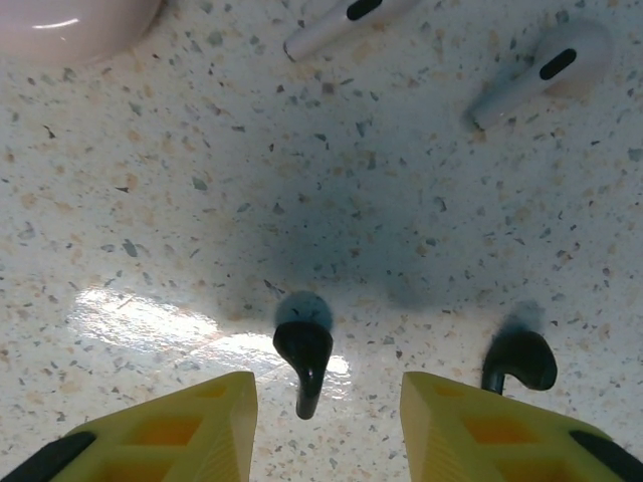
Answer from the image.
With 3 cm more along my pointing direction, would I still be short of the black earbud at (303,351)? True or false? False
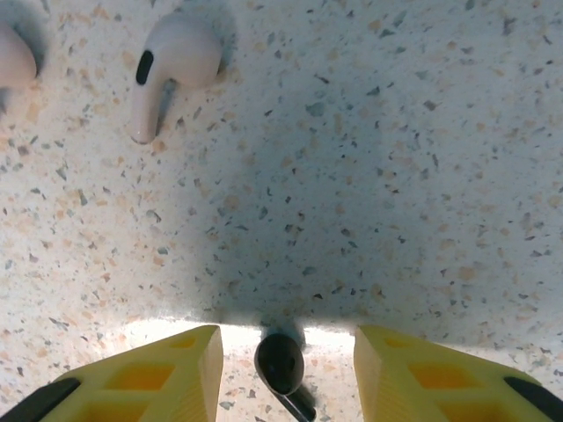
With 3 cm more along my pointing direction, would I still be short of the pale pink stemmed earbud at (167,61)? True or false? False
